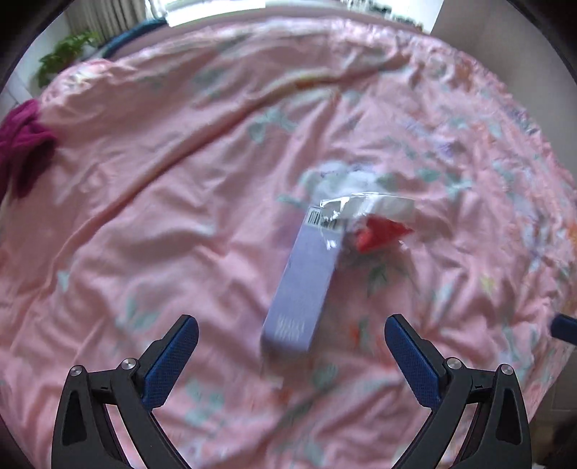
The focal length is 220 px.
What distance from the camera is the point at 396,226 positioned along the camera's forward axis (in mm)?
176

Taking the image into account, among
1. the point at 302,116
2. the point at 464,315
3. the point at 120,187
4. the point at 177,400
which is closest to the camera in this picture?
the point at 177,400

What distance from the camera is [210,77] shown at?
0.871ft

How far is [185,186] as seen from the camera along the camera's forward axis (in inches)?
8.80

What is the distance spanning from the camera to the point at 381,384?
169 millimetres

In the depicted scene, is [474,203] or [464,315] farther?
[474,203]

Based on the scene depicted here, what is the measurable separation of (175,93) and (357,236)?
36.1 centimetres

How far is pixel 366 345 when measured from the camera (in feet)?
0.590

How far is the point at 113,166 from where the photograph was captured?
0.231 m

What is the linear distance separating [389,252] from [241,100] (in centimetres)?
27.6

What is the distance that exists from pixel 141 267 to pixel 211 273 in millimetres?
82

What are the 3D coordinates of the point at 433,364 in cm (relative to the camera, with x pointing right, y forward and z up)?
(5.4, 6.2, -4.3)

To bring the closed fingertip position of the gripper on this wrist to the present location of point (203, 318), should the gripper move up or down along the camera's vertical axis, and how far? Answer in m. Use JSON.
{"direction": "down", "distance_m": 0.026}

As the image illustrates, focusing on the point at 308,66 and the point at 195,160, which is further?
the point at 308,66

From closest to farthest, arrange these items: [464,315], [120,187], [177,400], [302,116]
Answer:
[177,400], [464,315], [120,187], [302,116]

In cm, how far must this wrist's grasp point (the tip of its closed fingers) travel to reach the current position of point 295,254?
5.1

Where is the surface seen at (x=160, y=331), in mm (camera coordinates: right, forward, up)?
(-123, 176, -77)

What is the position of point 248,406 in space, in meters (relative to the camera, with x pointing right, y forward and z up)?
(-0.036, 0.158, -0.138)

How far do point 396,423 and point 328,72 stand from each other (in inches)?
20.22

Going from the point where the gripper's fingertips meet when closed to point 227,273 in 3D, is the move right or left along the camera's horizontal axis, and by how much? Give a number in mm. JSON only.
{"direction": "left", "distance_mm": 56}

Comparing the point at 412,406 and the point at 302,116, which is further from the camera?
the point at 302,116

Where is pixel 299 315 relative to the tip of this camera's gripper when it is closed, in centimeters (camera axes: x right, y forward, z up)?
(0.8, 2.6, -1.3)

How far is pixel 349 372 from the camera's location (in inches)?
6.74

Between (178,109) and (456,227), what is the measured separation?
1.414ft

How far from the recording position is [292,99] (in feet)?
0.900

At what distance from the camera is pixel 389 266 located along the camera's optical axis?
0.663 feet

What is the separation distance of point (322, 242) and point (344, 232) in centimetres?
2.0
